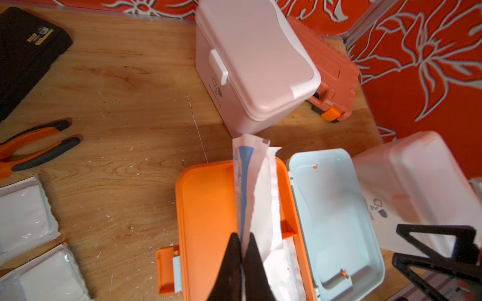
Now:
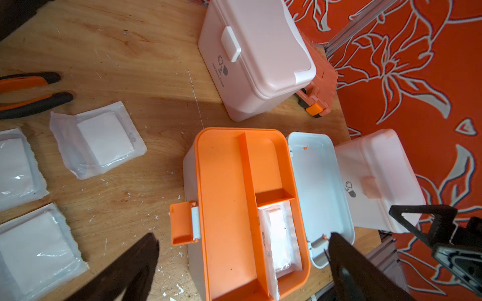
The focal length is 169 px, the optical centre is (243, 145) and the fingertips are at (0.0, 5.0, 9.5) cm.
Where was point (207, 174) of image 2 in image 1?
[192, 216]
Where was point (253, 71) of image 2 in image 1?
[242, 95]
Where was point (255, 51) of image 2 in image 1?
[241, 73]
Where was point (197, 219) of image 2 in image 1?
[179, 270]
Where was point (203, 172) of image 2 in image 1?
[187, 214]
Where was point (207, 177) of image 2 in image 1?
[191, 219]
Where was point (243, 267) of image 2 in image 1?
out of view
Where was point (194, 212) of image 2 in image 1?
[175, 263]
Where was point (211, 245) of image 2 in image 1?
[196, 298]
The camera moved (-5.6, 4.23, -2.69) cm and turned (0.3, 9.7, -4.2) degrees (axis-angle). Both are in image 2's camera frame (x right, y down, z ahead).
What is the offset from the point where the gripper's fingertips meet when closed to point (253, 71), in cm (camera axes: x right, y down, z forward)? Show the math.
Match in image 1: (242, 95)
Lens distortion: small
Corrected for the turn = (242, 95) rotated by (-0.3, -9.7, 4.2) degrees = (217, 94)
Parallax in x = 217 − 253 = -36 px
Pixels from centre = 217 − 243 = -26 px
Depth = (focal length × move right − pixels from centre × move ahead) ÷ parallax = (169 × (-5.6) − (-26) × (-2.69)) ÷ (-36) = (-946.4 − 69.94) ÷ (-36) = -1016.34 ÷ (-36) = 28.2 cm
Right of the camera ≈ 1.6 cm
Down from the camera ≈ -11.6 cm
From the fingertips = (right, down, depth) − fingertips = (1.6, -11.6, 28.2) − (0.0, 5.0, 9.5) = (1.6, -16.6, 18.7) cm
Is that point where the fingertips would close? no
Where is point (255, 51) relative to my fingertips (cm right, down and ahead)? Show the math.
Match in image 1: (241, 73)
Lens distortion: small
Corrected for the turn = (241, 73) rotated by (-0.3, -9.7, 4.2) degrees = (217, 72)
Parallax in x = 217 − 255 = -38 px
Pixels from centre = 217 − 243 = -26 px
Depth = (focal length × move right − pixels from centre × move ahead) ÷ parallax = (169 × (-5.6) − (-26) × (-2.69)) ÷ (-38) = (-946.4 − 69.94) ÷ (-38) = -1016.34 ÷ (-38) = 26.7 cm
Right of the camera ≈ 1.8 cm
Down from the camera ≈ -13.9 cm
From the fingertips = (right, down, depth) − fingertips = (1.8, -13.9, 26.7) − (0.0, 5.0, 9.5) = (1.8, -18.9, 17.2) cm
Is that point where the fingertips would close? no
